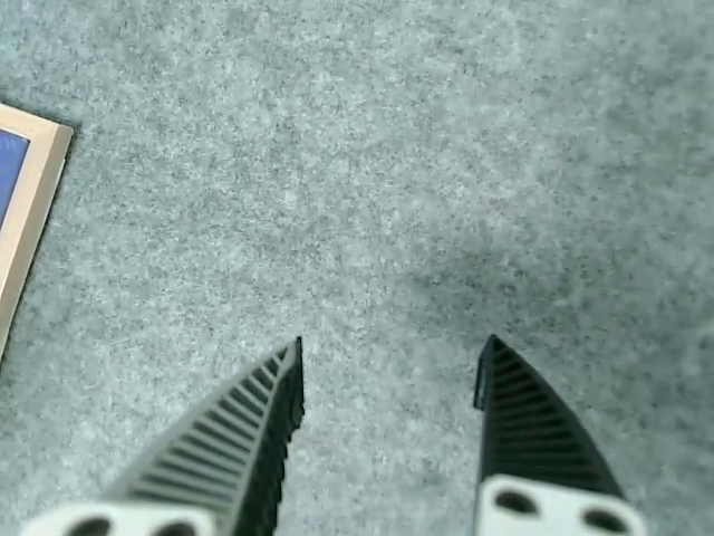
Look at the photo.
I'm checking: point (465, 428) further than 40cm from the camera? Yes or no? no
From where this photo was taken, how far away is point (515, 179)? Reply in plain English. The camera is 16.3cm from point (515, 179).
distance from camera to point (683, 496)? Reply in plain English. The depth is 16.8cm.
